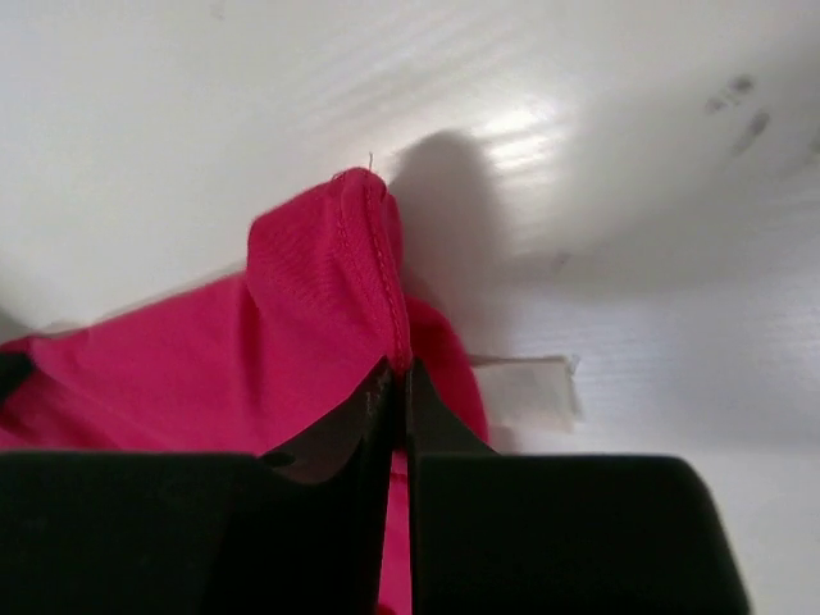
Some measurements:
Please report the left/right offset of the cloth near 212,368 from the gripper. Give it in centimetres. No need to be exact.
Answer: left 9 cm
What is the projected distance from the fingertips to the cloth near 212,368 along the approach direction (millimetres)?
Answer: 41 mm
